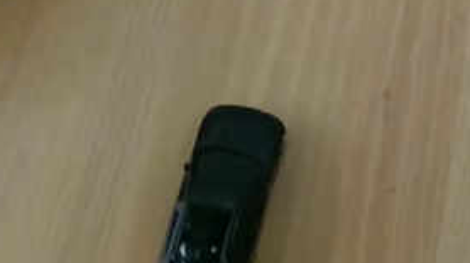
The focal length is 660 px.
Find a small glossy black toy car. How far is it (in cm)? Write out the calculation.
Pixel: (222, 211)
Edges: (176, 199), (263, 223)
Size in the image = √((263 - 176)² + (223 - 199)²) = 90 px
Actual size ≈ 2.7 cm
Distance from the camera = focal length · actual size / size in the image = 660 · 2.7 / 90 = 19.8 cm
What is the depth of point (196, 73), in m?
0.230
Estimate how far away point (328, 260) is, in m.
0.205
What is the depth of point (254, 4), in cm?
23.4
